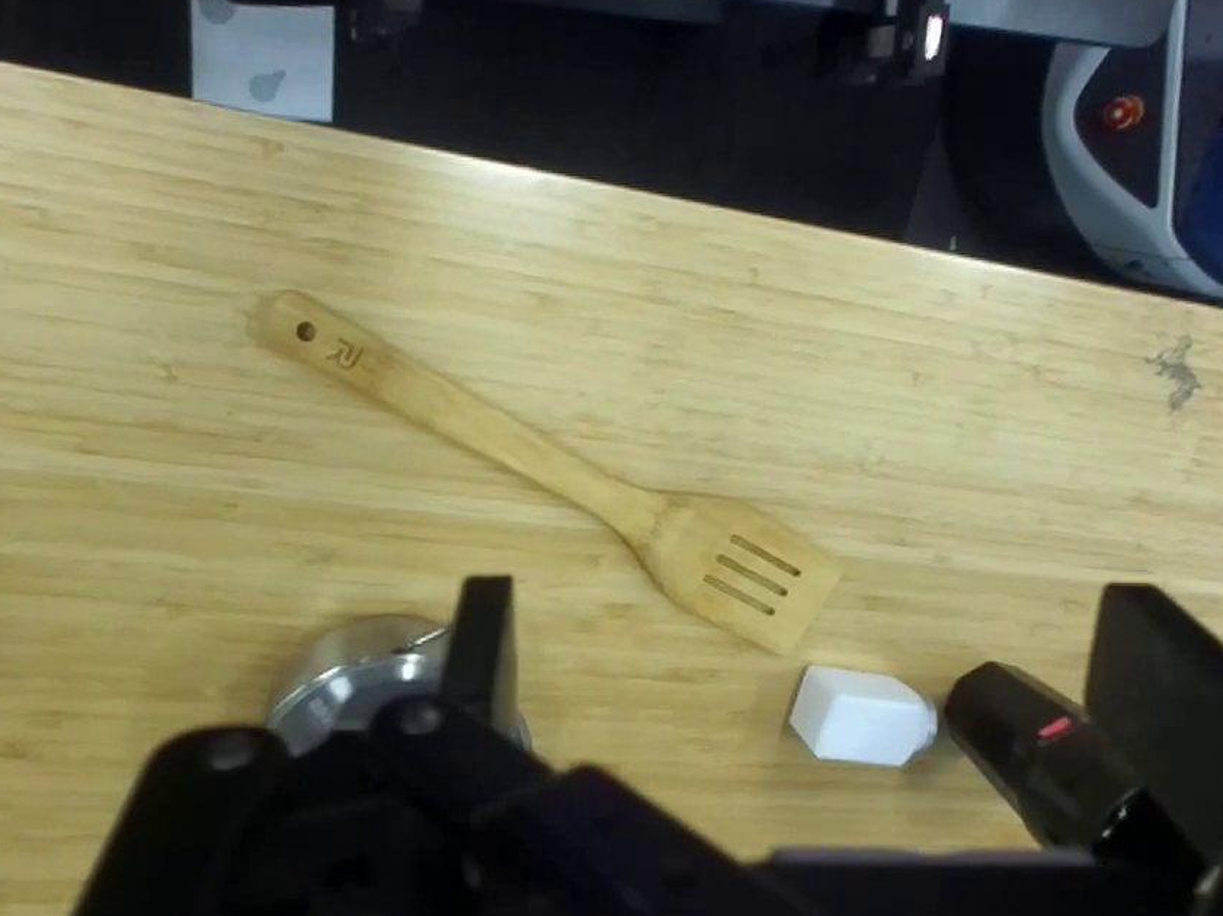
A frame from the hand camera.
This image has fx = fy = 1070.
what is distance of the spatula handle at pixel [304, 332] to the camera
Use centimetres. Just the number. 43.3
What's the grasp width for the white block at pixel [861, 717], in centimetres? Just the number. 4.5
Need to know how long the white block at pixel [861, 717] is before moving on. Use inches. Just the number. 2.9
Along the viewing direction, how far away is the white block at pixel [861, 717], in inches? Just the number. 21.0
